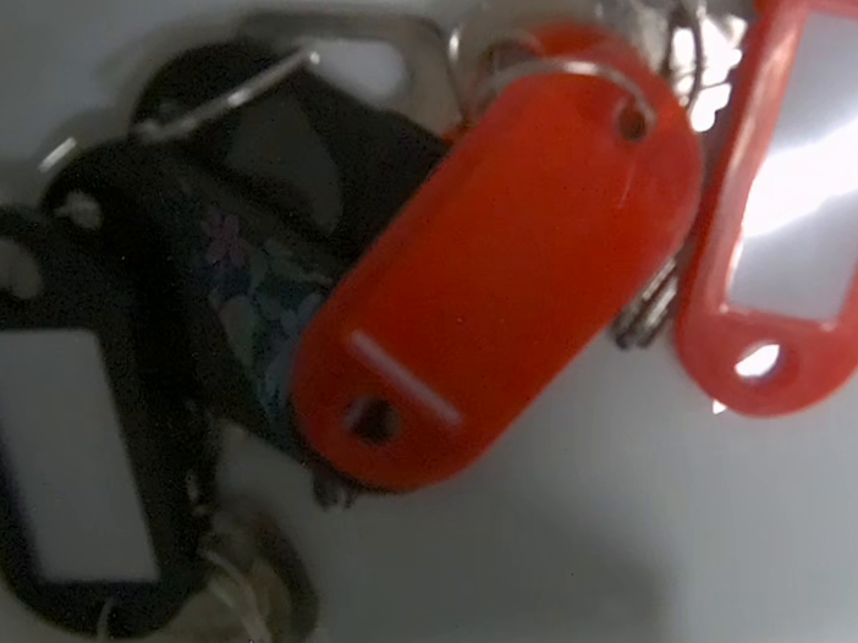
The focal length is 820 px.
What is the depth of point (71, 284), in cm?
8.8
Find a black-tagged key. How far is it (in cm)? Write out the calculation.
Location: (64, 390)
Edges: (1, 207), (150, 631)
Size in the image = √((150 − 1)² + (631 − 207)²) = 449 px
Real size ≈ 5.2 cm
Depth = focal length × real size ÷ size in the image = 820 × 5.2 ÷ 449 = 9.5 cm
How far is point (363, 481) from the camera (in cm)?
8.8
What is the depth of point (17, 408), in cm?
9.4
